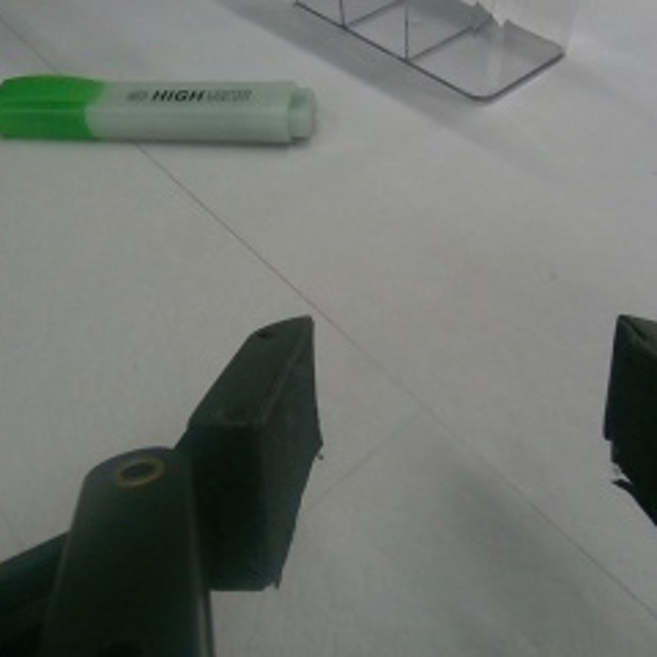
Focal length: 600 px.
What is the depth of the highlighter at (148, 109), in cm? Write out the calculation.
True size ≈ 2.1 cm
Opposite edges: (148, 138), (149, 83)
Size in the image = √((149 - 148)² + (138 - 83)²) = 55 px
Distance = focal length · true size / size in the image = 600 · 2.1 / 55 = 22.9 cm
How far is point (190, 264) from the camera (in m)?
0.19
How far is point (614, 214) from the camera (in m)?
0.20
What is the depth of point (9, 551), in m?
0.14
